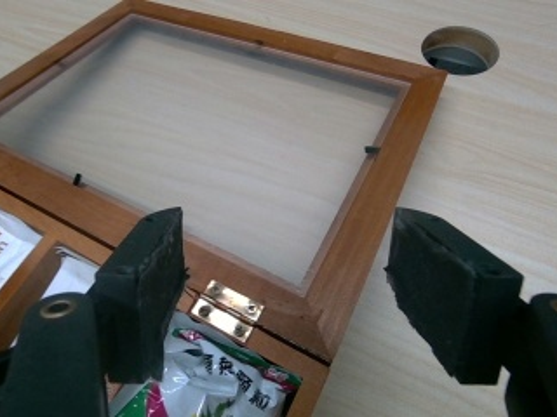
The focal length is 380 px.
what depth is point (147, 33) at
Answer: The camera is separated from point (147, 33) by 30.2 centimetres.
At what distance from the camera does point (281, 256) appear?
Answer: From the viewpoint of this photo, point (281, 256) is 20.5 centimetres away.
distance camera point (197, 376)
Answer: From the lens, point (197, 376) is about 13.6 centimetres away.
For this photo, is point (115, 330) or point (382, 39) closer to the camera?
Answer: Depth-wise, of point (115, 330) and point (382, 39), the nearer is point (115, 330).
how far apart point (147, 33) and point (483, 108)
Answer: The distance of point (147, 33) from point (483, 108) is about 25.5 centimetres.
What's the length of the vector from point (115, 330) to point (197, 376)?
Answer: The estimated distance from point (197, 376) to point (115, 330) is 7.8 centimetres.
